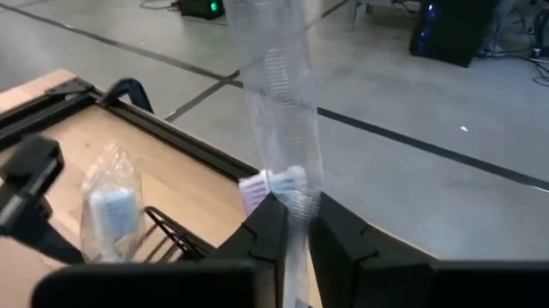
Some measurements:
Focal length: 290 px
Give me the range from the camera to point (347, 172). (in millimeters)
1502 mm, roughly.
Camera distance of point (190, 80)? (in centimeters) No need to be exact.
The camera is 223 cm from point (190, 80).
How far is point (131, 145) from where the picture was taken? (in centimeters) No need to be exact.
Maybe 42 cm.
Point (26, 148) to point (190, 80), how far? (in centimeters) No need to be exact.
Looks like 216 cm.
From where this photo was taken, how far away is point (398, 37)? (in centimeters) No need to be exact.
It's roughly 269 cm from the lens.
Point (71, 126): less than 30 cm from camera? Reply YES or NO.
NO.
